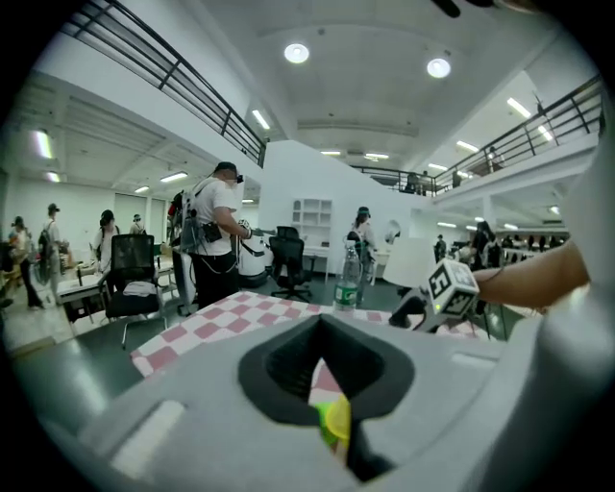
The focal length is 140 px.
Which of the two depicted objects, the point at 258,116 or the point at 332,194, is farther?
the point at 258,116

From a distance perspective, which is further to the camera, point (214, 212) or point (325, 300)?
point (325, 300)

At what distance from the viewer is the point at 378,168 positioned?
4.120 meters

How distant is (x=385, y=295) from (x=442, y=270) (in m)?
2.572

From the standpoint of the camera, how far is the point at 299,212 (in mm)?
3135

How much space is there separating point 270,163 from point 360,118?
3755 millimetres

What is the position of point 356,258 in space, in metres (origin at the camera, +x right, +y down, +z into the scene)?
(0.144, 0.045, 0.493)

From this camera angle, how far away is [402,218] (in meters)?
2.985

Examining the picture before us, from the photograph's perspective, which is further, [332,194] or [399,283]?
[332,194]

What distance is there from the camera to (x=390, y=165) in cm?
587.0

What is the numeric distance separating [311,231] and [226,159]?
2.192 metres

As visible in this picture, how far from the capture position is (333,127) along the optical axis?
4.531 meters

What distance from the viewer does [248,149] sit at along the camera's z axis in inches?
113.88

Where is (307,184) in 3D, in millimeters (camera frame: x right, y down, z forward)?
(-152, -1373, 3102)

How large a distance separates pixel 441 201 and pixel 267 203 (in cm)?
495.8

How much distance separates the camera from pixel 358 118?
159.27 inches

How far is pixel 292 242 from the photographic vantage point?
168.4cm

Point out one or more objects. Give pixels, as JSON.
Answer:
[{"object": "yellow-green cup", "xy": [335, 420]}]
